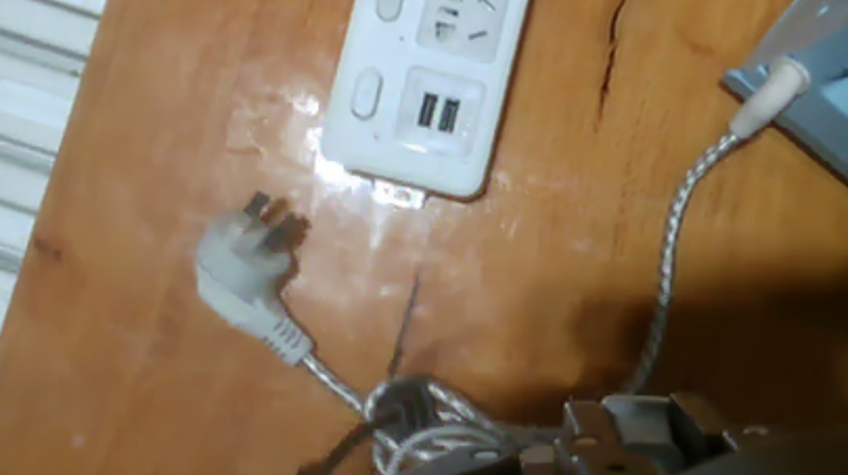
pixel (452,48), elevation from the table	31 mm.
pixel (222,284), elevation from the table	31 mm.
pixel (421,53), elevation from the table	31 mm.
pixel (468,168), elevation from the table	30 mm.
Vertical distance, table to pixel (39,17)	0 mm.
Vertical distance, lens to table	388 mm.
